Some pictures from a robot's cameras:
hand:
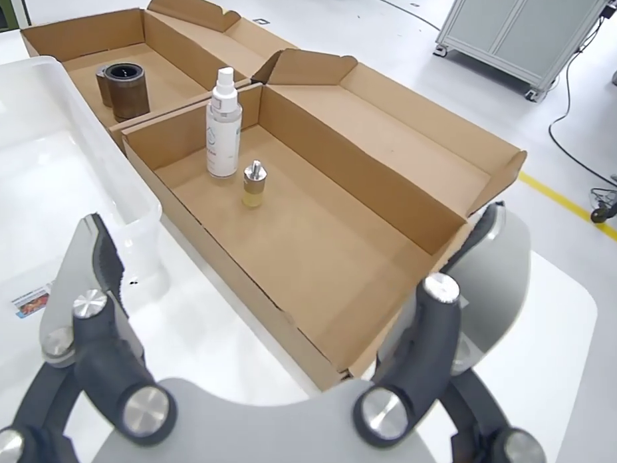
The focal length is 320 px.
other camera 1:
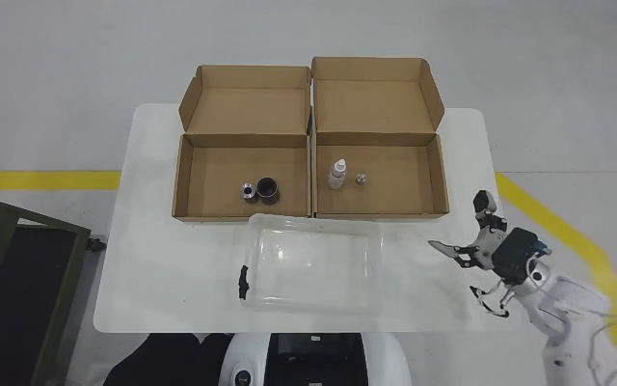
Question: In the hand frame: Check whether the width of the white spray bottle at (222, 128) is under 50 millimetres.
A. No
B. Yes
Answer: B

